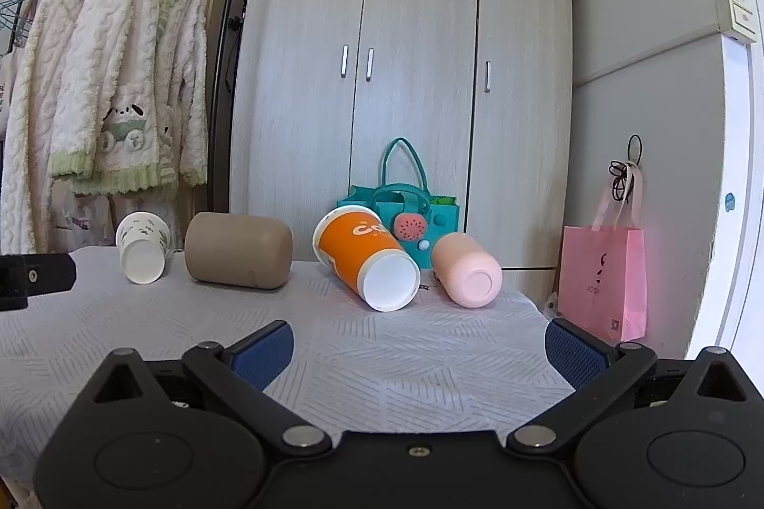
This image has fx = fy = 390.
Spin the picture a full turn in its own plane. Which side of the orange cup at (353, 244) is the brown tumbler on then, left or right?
Left.

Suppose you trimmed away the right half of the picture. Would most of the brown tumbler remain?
Yes.

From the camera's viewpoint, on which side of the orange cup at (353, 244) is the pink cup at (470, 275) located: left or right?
Right.

